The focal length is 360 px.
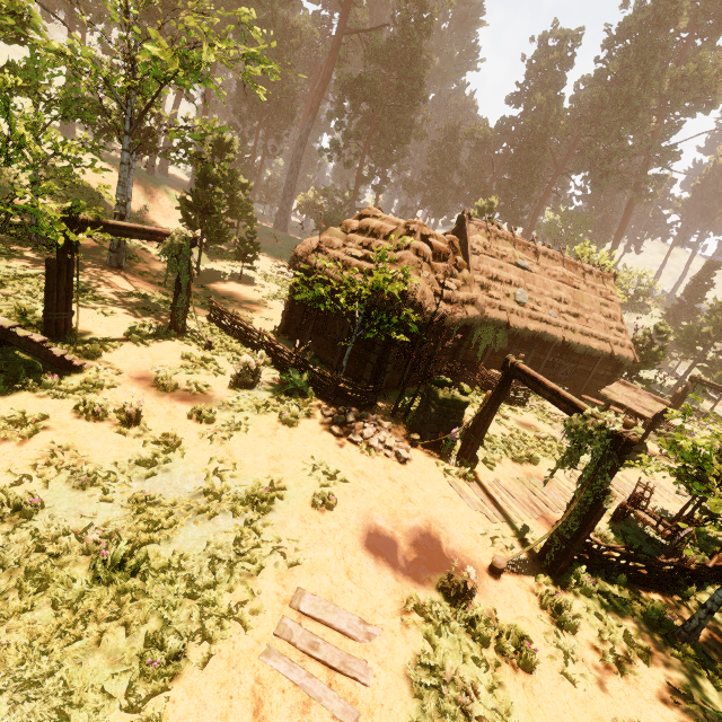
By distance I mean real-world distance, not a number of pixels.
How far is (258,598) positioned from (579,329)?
21.4 m

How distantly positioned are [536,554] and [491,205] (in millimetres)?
34050

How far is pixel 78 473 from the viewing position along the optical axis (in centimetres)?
627

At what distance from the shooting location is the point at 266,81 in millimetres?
48688

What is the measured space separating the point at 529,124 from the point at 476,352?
46.2 m

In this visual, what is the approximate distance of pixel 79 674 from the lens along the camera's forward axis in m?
3.98

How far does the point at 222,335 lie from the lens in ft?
48.6

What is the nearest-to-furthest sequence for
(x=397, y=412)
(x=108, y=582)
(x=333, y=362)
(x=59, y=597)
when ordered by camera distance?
(x=59, y=597) < (x=108, y=582) < (x=397, y=412) < (x=333, y=362)

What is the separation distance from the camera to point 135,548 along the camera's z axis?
5.37 meters

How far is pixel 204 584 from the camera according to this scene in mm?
5281

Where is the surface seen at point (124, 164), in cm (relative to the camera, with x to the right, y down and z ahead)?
(-1061, -884, 1620)

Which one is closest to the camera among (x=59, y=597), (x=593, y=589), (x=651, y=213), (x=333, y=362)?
(x=59, y=597)

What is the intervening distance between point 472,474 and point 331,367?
7457mm

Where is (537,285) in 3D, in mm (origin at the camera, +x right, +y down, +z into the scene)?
(10117, -4299, 20688)

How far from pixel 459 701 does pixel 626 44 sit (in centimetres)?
6858

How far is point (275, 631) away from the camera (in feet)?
16.6

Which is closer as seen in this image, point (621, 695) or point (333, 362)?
point (621, 695)

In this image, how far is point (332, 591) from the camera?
5.92m

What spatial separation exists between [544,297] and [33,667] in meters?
22.8

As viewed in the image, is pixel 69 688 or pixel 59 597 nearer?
pixel 69 688

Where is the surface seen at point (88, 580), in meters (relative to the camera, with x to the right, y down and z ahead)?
(-3.65, 2.94, 4.83)

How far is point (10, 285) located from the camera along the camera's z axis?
1185 centimetres

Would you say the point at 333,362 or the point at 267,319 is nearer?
the point at 333,362
